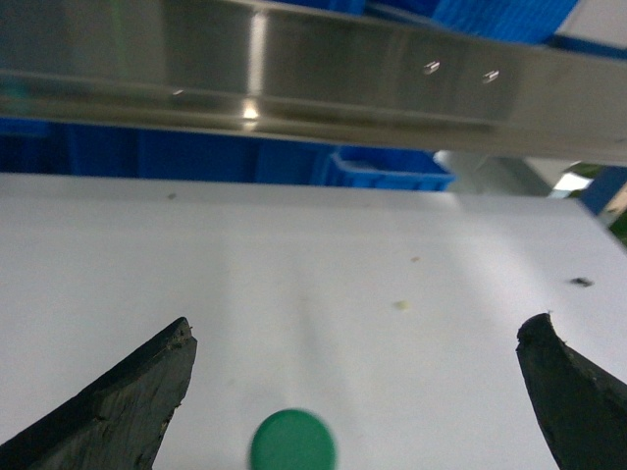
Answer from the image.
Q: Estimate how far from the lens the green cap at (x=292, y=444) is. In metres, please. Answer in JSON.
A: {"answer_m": 0.160}
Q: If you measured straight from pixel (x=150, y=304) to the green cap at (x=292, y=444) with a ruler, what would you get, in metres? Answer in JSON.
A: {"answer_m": 0.170}
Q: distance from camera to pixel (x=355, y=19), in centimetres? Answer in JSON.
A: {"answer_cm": 28.0}
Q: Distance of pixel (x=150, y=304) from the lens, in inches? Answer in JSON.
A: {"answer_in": 11.2}
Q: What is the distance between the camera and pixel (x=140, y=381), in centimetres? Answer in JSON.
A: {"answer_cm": 7.5}
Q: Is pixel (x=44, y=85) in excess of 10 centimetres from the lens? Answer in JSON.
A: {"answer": true}
